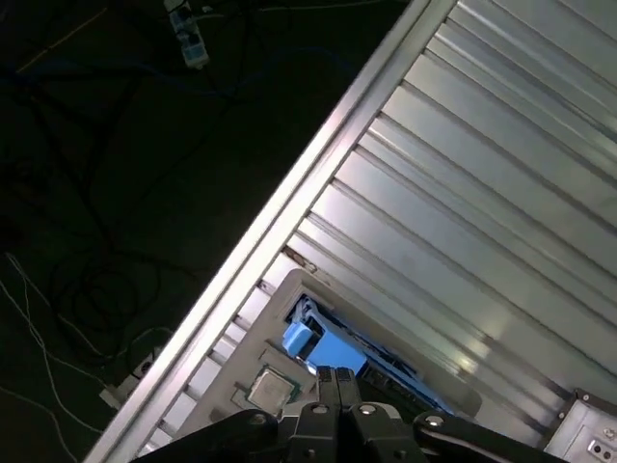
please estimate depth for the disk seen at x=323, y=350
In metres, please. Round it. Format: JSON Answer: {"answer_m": 0.20}
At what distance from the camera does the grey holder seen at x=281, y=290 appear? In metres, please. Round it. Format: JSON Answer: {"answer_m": 0.35}
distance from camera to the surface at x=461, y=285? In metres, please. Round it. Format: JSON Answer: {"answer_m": 0.36}
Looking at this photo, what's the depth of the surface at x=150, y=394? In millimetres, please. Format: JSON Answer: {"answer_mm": 351}
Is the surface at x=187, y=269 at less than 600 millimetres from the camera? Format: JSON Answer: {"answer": false}
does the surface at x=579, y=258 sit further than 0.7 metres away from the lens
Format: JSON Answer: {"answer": false}
